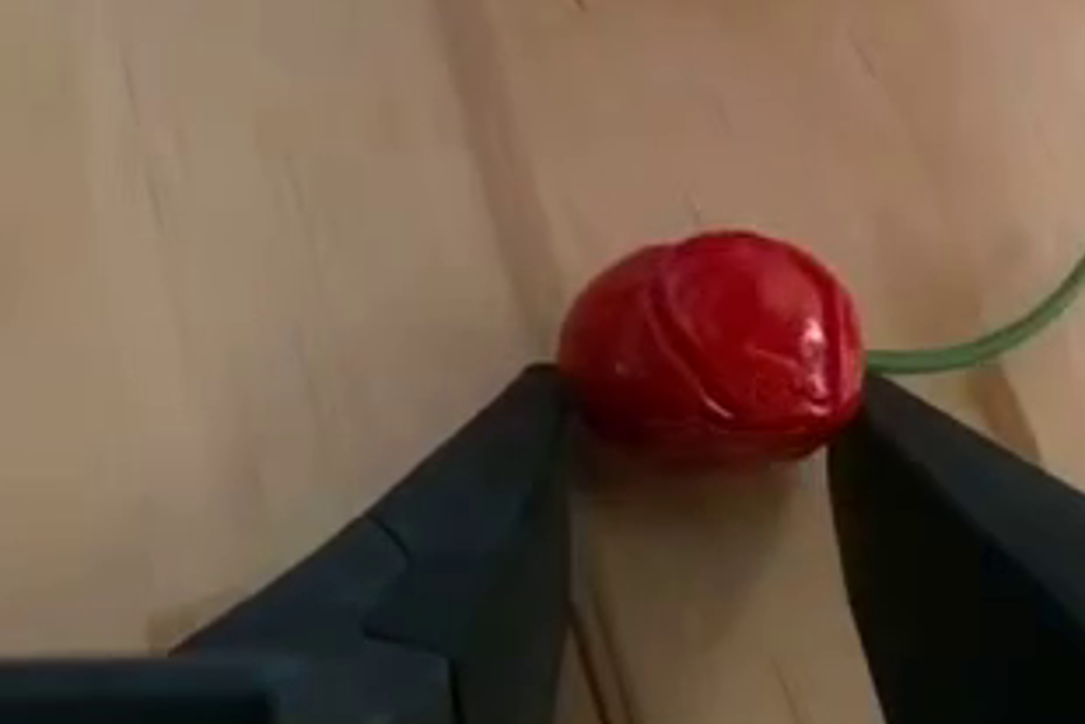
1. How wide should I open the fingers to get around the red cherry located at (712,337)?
I'd estimate 2.6 cm.
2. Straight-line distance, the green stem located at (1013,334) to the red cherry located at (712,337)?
About 4.5 cm.
